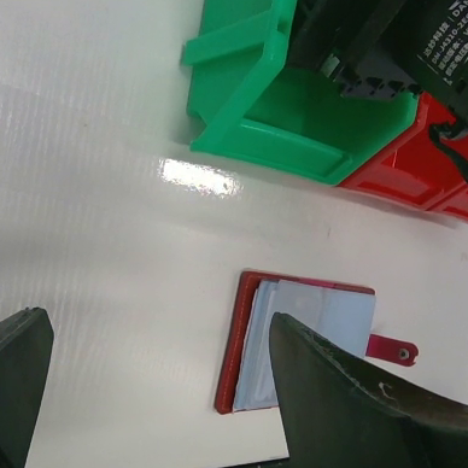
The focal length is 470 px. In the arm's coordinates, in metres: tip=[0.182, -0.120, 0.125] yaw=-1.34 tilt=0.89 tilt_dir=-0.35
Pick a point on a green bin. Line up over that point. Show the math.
Green bin: pixel (269, 113)
Spot straight below the gripper: (38, 261)
Gap right in the image ~ 0.158 m
Gap up in the image ~ 0.086 m
Image right, in the arm's axes = (cos(yaw), sin(yaw)) = (cos(-1.34), sin(-1.34)) = (0.229, -0.973)
Image up, in the arm's axes = (-sin(yaw), cos(yaw)) = (0.973, 0.229)
Move = gap right * image right + gap up * image up = 0.158 * (0.229, -0.973) + 0.086 * (0.973, 0.229) = (0.120, -0.134) m
New position = tip + move = (0.182, -0.120) + (0.120, -0.134) = (0.302, -0.254) m
Distance to move = sqrt(0.120**2 + (-0.134)**2) = 0.180 m
Already lined up (within 0.02 m)? 0.180 >= 0.02, so no
